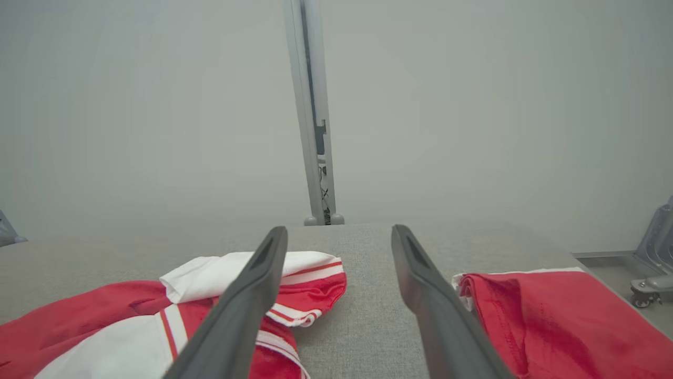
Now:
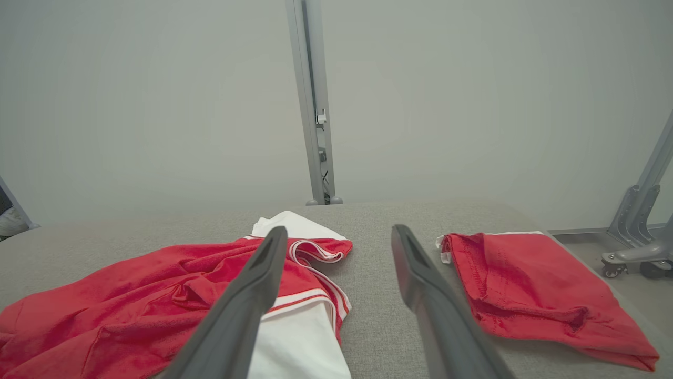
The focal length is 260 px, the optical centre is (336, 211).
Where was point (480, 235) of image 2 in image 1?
[514, 281]
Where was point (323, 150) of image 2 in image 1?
[323, 163]
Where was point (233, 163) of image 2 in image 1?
[227, 177]
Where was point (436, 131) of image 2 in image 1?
[446, 145]
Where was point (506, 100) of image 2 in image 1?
[523, 111]
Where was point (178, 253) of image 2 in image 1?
[133, 291]
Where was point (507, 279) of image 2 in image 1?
[553, 346]
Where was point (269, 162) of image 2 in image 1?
[265, 176]
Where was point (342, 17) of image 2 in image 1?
[344, 22]
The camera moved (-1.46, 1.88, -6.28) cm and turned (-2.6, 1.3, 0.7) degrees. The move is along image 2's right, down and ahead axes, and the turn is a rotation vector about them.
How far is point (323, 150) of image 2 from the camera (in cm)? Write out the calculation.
In image 1: (323, 163)
Lens distortion: small
With the camera's turn undone = (323, 163) rotated by (2.6, -1.3, -0.7) degrees = (316, 151)
Disparity in x = 316 − 323 = -7 px, too small to triangulate
Depth ≈ 75.2 cm
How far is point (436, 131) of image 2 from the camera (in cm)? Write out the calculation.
In image 1: (446, 145)
Lens distortion: small
With the camera's turn undone = (446, 145) rotated by (2.6, -1.3, -0.7) degrees = (440, 132)
Disparity in x = 440 − 436 = 4 px, too small to triangulate
Depth ≈ 71.0 cm
